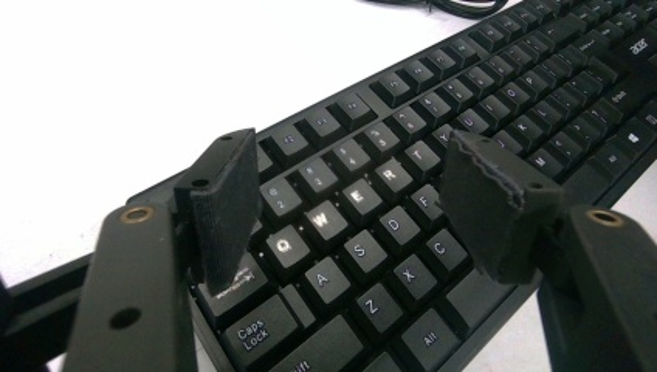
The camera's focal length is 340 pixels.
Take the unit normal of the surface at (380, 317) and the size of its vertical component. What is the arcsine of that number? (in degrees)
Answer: 89 deg
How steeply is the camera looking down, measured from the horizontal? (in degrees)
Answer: 60 deg
